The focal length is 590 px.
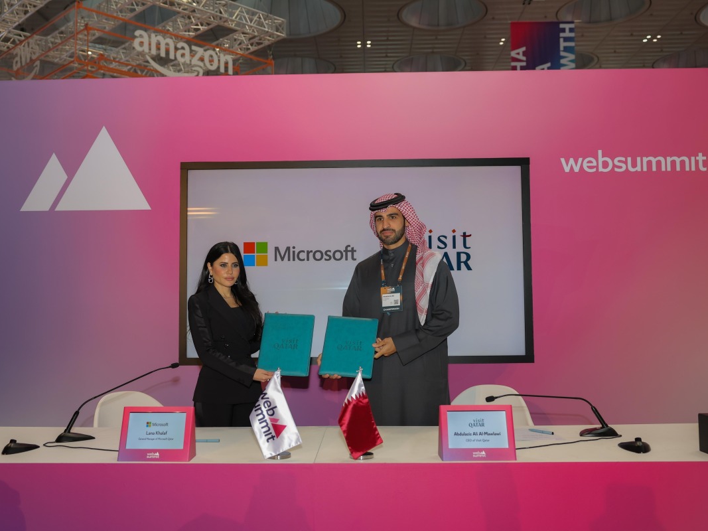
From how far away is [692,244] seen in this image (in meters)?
4.06

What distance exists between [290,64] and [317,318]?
6.43 m

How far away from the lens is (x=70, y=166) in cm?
422

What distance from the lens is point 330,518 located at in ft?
6.27

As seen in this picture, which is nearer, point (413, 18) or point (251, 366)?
point (251, 366)

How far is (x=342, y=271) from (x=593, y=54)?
7.12 metres

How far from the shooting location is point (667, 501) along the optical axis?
6.21 feet

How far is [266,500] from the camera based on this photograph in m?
1.93

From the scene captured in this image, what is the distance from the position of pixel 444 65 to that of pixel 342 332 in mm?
7626

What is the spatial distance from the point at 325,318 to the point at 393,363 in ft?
2.83

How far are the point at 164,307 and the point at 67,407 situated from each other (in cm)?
99

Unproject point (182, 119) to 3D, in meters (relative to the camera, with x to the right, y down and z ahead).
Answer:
(-1.21, -1.03, 4.19)

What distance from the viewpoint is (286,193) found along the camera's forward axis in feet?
13.6

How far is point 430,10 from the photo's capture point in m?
7.98

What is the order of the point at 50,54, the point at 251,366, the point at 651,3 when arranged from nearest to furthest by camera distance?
1. the point at 251,366
2. the point at 50,54
3. the point at 651,3

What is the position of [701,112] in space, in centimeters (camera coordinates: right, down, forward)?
(242, -106, 409)

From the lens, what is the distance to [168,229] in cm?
417

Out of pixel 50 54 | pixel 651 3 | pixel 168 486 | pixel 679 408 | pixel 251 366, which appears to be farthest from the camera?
pixel 651 3

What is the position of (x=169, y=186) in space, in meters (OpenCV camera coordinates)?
(-1.29, -0.56, 4.17)

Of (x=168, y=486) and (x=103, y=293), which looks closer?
(x=168, y=486)

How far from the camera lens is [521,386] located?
4.05m

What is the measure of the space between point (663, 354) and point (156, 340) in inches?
138

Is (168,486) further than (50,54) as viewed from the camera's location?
No
